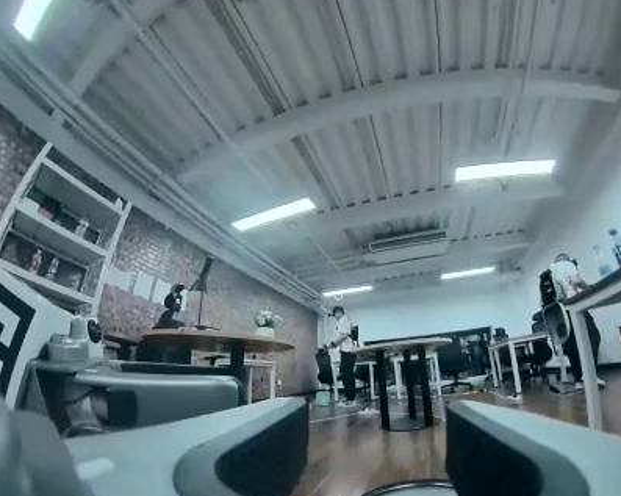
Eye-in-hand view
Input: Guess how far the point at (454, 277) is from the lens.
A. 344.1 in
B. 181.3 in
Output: B
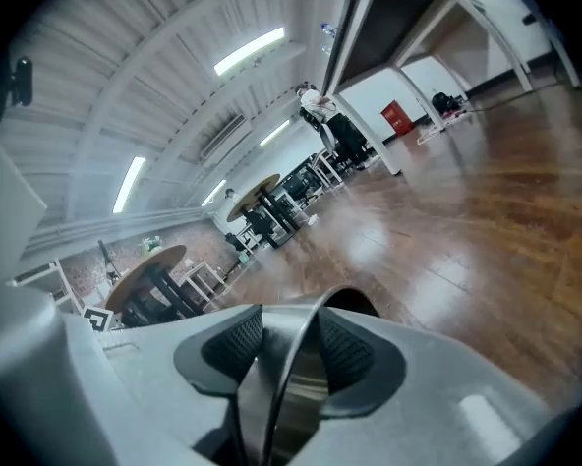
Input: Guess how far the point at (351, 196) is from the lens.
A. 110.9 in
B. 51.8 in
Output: B
